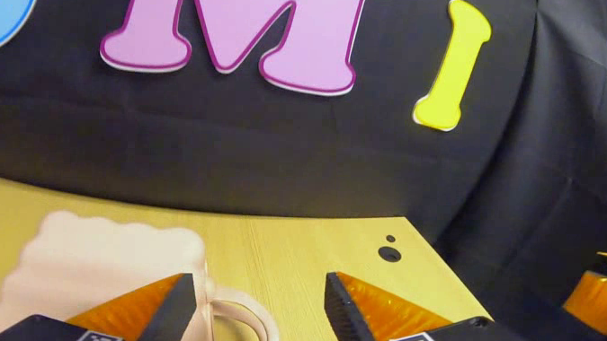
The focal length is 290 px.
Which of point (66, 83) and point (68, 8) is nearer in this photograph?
point (68, 8)

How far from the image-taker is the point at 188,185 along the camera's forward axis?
452 mm

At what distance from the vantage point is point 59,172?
357 mm

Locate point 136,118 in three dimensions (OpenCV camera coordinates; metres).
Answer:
(-0.225, -0.076, 0.342)

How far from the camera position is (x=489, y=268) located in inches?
29.79

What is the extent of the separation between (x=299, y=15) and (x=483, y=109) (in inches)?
18.39

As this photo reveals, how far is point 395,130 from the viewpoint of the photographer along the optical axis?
1.622 feet

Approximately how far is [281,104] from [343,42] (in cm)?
12.9

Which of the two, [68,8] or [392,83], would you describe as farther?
[392,83]

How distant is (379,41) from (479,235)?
26.94 inches

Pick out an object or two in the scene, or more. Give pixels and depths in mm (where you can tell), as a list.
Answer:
- light wooden table (283, 249)
- handle (268, 340)
- black cloth wall (228, 150): 423 mm

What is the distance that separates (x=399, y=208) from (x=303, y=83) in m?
0.453

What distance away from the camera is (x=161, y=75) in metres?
0.312

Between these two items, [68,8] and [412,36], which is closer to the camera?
[68,8]

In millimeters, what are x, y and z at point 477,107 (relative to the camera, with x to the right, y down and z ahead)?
(375, -142, 529)

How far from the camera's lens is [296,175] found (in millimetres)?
500

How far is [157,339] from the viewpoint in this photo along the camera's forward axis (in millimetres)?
77

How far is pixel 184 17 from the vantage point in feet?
0.890
